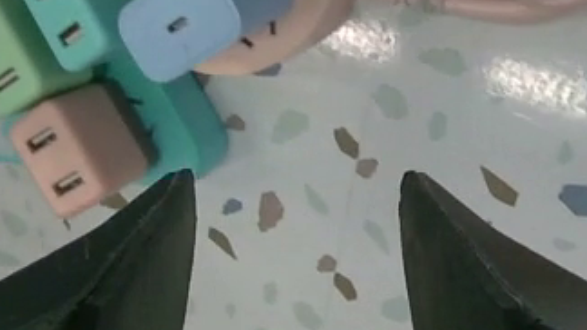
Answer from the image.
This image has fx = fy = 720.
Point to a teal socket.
182,135
